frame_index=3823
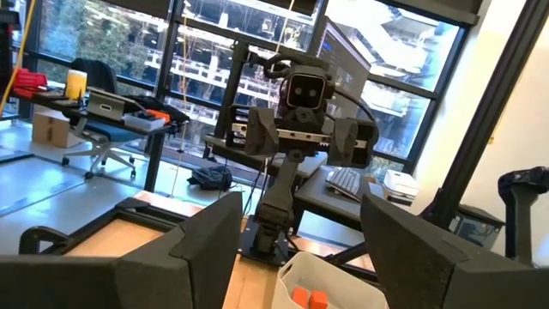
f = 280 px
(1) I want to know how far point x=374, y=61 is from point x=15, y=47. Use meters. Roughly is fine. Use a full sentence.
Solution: The distance from point x=374, y=61 to point x=15, y=47 is 3.2 metres.
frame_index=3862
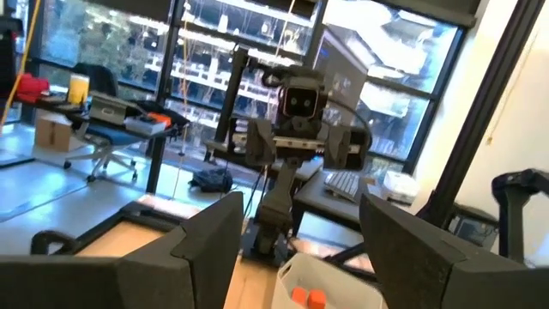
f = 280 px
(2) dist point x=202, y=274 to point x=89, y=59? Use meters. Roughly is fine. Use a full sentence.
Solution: The segment joining point x=202, y=274 and point x=89, y=59 has a length of 4.2 metres.
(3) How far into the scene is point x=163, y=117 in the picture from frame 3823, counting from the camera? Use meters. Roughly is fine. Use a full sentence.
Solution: By my estimate, point x=163, y=117 in the picture from frame 3823 is 2.1 metres from the camera.
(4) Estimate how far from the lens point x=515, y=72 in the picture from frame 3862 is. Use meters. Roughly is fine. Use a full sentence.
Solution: From where the picture was taken, point x=515, y=72 in the picture from frame 3862 is about 2.5 metres away.
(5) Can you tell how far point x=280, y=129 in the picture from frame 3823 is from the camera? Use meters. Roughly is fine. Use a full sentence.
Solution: Along the camera's viewing axis, point x=280, y=129 in the picture from frame 3823 is 0.4 metres out.
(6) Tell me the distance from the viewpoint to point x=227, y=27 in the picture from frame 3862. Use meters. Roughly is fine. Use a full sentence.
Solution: The depth of point x=227, y=27 in the picture from frame 3862 is 3.2 metres.
